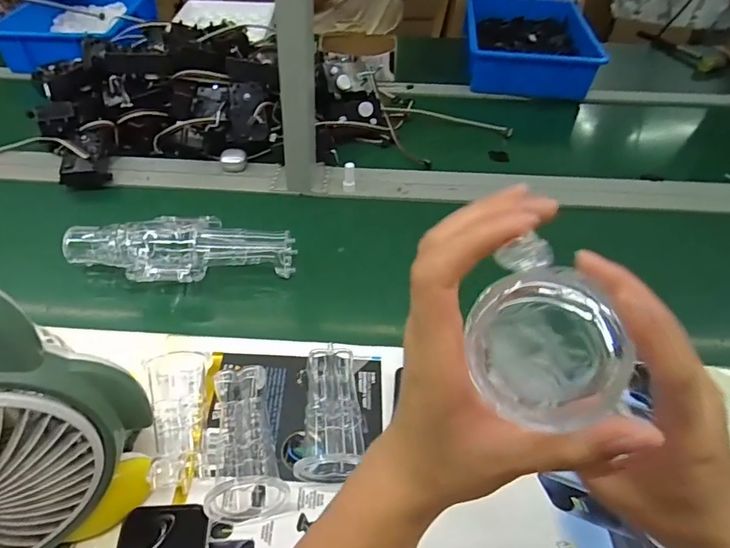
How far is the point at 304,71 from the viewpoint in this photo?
64.8cm

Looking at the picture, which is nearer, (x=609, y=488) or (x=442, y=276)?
(x=442, y=276)

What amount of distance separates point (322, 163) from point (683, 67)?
1.07 meters

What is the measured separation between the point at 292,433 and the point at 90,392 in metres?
0.21

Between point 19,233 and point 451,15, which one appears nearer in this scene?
point 19,233

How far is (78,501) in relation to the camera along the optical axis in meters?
0.37

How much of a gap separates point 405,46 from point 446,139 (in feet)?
2.18

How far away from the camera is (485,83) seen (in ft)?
3.54

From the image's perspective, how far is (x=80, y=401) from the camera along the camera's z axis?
33.7cm

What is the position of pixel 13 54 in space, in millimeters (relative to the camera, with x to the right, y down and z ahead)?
(-761, -473, 981)

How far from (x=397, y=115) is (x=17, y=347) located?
0.82 m

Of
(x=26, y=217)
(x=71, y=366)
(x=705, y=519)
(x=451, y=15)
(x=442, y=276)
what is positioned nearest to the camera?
(x=442, y=276)

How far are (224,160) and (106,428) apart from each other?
1.821 ft

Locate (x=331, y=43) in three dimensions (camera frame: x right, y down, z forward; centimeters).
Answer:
(-8.1, -53.5, 110.7)

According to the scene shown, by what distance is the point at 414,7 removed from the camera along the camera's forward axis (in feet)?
5.15

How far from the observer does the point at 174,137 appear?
84.1 cm

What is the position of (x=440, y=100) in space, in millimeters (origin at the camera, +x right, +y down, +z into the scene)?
(194, -455, 1274)

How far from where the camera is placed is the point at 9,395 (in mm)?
297

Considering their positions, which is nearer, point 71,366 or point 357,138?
point 71,366

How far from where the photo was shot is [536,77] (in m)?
1.10

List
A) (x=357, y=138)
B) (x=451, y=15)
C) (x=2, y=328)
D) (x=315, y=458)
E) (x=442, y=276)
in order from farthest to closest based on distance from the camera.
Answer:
1. (x=451, y=15)
2. (x=357, y=138)
3. (x=315, y=458)
4. (x=2, y=328)
5. (x=442, y=276)

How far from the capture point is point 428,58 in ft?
5.17

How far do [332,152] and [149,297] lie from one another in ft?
1.34
